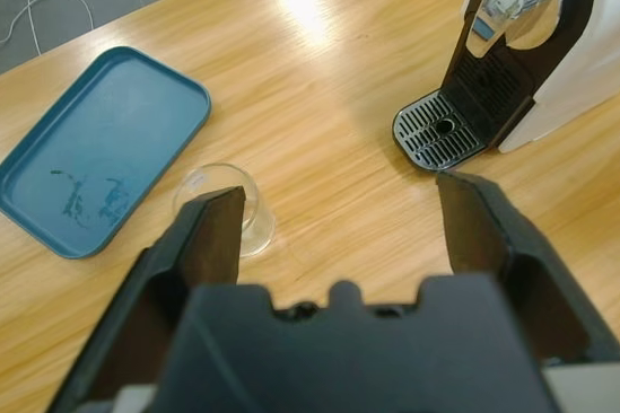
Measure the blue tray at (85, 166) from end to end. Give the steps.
Physical size: about 24.3 cm
Endpoints: (30, 233), (164, 65)
Apparent size = sqrt((164 - 30)^2 + (233 - 65)^2) = 215 px
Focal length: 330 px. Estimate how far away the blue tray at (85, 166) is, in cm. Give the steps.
Depth = focal length * physical size / apparent size = 330 * 24.3 / 215 = 37.3 cm
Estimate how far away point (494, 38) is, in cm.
21.9
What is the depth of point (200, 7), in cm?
44.5
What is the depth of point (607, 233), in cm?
33.8
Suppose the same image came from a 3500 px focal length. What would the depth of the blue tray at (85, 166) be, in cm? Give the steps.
Depth = focal length * physical size / apparent size = 3500 * 24.3 / 215 = 395.6 cm
